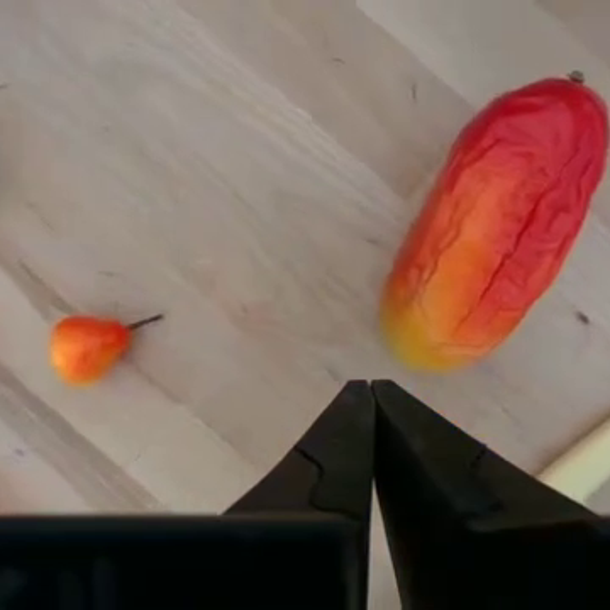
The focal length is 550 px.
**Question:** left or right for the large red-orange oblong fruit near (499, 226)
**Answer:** right

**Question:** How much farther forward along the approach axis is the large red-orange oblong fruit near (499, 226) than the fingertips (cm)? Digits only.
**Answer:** 8.9

